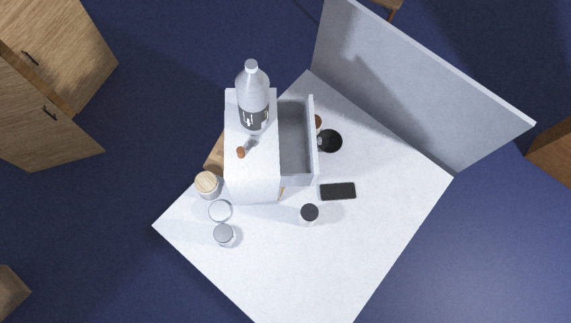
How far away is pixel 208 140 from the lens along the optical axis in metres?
2.294

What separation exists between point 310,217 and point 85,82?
5.947 feet

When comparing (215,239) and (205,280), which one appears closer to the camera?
(215,239)

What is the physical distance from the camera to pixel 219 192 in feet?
4.398

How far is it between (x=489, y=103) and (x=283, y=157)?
689 millimetres

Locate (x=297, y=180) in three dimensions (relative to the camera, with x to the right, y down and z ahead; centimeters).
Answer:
(3.8, 6.0, 115.1)

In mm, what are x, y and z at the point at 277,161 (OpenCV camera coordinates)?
(-23, 1, 1078)

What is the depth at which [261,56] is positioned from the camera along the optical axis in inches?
100.01

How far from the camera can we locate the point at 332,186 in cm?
140.4

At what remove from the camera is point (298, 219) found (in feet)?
4.334

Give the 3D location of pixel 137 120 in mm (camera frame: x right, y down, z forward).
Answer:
(-967, -270, 2314)

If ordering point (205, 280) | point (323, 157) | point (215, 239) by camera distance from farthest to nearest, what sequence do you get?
point (205, 280), point (323, 157), point (215, 239)

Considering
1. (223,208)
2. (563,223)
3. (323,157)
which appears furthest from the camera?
(563,223)

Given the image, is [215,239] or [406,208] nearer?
[215,239]

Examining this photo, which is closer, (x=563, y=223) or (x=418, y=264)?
(x=418, y=264)

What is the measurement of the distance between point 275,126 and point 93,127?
1.671 metres

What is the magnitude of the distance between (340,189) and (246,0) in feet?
6.366

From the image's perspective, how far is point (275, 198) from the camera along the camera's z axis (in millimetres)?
1292

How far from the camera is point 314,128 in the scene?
44.85 inches

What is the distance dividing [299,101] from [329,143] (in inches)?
12.70

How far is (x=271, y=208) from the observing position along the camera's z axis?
1368mm

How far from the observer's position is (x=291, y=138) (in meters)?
1.281

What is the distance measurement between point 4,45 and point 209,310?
1.729 m
